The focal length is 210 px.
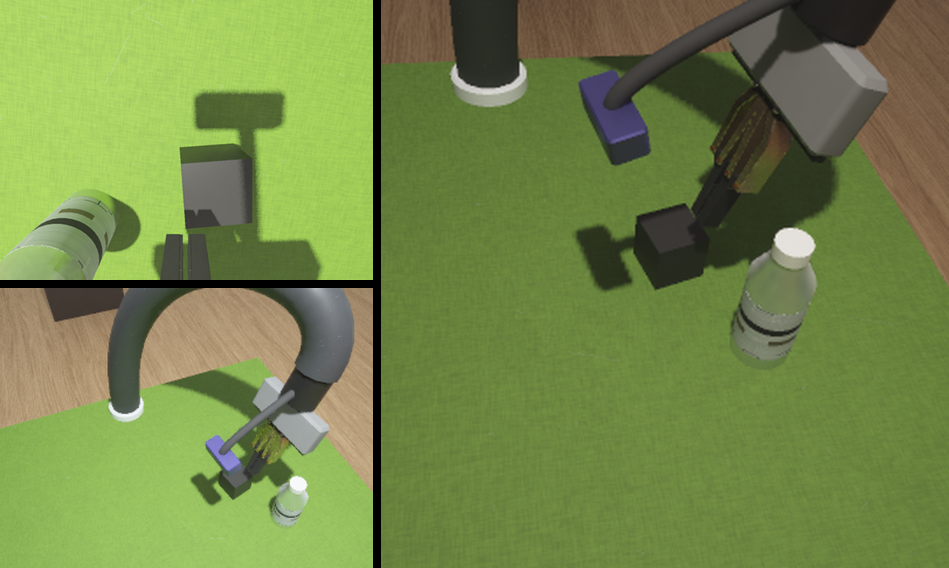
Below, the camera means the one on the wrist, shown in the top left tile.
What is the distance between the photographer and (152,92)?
0.187 metres

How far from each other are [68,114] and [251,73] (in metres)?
0.167

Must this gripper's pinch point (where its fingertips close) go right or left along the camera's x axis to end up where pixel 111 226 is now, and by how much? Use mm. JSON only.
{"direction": "left", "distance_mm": 65}

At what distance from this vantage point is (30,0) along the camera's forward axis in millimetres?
168

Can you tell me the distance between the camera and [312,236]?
0.225 metres

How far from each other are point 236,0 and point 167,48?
7.0cm

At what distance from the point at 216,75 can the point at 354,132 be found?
14.7 cm

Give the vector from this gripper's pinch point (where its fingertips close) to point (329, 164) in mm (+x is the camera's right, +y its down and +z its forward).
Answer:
(143, -37, 84)

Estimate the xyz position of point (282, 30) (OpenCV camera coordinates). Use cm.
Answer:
(8.4, -9.4, 18.3)

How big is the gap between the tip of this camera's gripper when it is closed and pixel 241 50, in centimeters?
15.9

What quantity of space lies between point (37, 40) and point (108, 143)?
10.2cm

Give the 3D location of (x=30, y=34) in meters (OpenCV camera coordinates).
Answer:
(-0.128, -0.086, 0.173)

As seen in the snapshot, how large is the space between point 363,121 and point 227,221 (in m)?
0.167

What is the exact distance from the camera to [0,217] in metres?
0.203

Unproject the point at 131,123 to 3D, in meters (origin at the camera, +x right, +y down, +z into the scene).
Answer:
(-0.050, -0.015, 0.191)

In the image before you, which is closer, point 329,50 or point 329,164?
point 329,50

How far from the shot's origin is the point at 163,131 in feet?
0.638

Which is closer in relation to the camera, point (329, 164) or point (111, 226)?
point (111, 226)

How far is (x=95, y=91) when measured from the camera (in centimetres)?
18.4

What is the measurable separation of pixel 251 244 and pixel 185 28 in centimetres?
22.1

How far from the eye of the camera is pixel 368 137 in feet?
0.676

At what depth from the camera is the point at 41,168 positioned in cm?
19.5

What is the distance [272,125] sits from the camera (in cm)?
19.9
